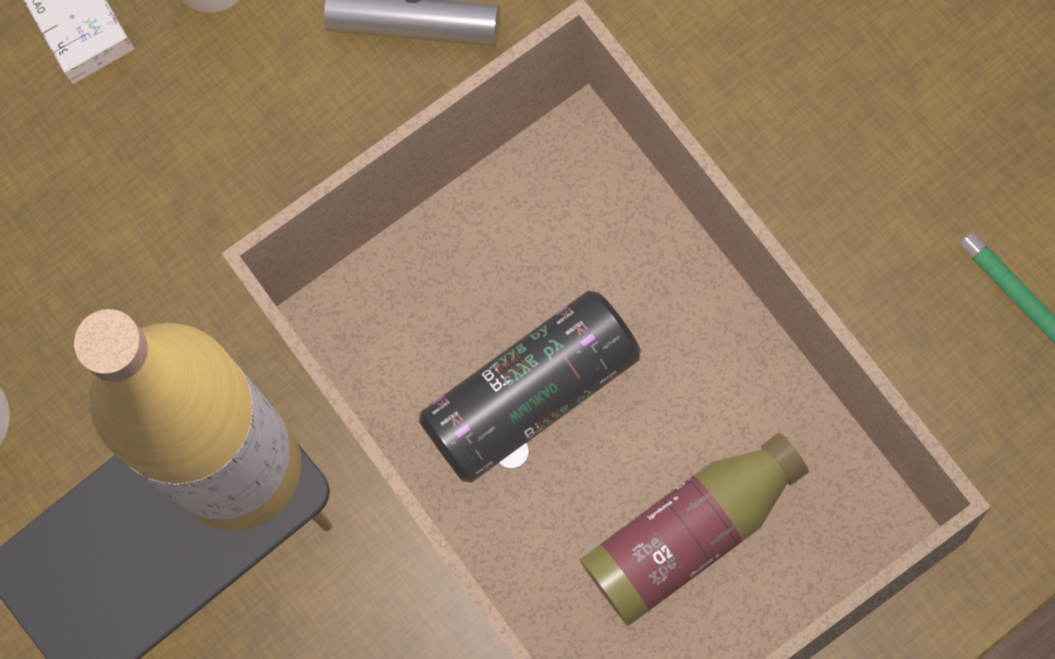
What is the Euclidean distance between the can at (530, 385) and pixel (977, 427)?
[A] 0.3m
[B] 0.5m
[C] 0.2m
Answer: [A]
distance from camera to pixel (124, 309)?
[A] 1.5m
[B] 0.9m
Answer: [A]
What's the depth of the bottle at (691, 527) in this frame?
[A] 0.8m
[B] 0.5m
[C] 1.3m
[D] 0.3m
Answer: [C]
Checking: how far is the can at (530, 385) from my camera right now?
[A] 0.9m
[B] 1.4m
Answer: [B]
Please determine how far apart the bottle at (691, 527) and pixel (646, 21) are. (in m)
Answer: 0.3m
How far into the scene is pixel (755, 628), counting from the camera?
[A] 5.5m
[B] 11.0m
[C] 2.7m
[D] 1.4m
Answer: [D]
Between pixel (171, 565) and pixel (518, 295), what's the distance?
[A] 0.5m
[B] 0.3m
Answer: [B]
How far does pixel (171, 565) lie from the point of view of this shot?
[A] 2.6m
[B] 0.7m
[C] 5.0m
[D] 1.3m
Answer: [D]
